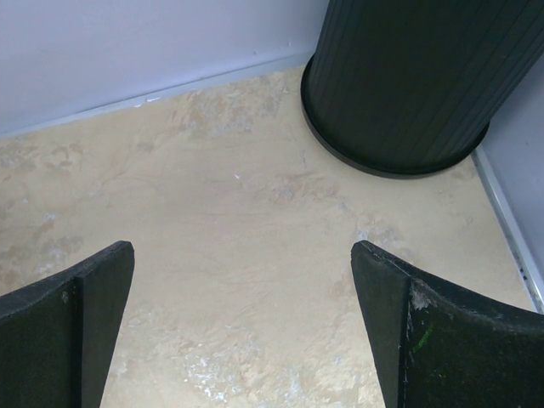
Looking at this photo, what's the depth of the spot at (524, 284)?
Answer: 42.2 cm
Looking at this photo, what's the depth of the spot at (322, 251)?
Answer: 44.1 cm
Looking at this photo, what's the depth of the spot at (481, 251)?
Answer: 43.2 cm
Looking at this photo, what's the depth of the spot at (226, 307)?
Answer: 42.7 cm
Looking at this photo, what's the depth of the spot at (242, 131)?
Answer: 49.3 cm
Looking at this photo, what's the depth of the spot at (283, 223)?
Answer: 45.3 cm
